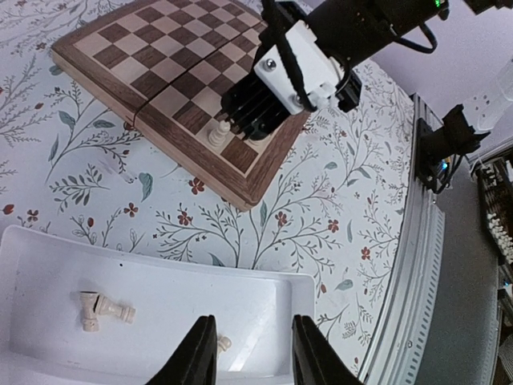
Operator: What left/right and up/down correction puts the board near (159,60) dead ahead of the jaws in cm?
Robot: The offset is 10.6 cm to the left and 10.0 cm up.
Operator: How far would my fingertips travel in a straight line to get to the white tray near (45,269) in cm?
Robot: 18.8 cm from the fingertips.
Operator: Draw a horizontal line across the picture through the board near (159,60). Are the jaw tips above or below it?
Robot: In the picture, the jaw tips are below the board near (159,60).
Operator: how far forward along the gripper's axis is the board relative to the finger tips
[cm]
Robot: The board is 23.7 cm ahead.
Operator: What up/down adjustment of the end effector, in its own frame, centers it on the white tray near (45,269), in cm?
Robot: The up/down offset of the white tray near (45,269) from the tool axis, in the gripper's frame, is 4.6 cm down.
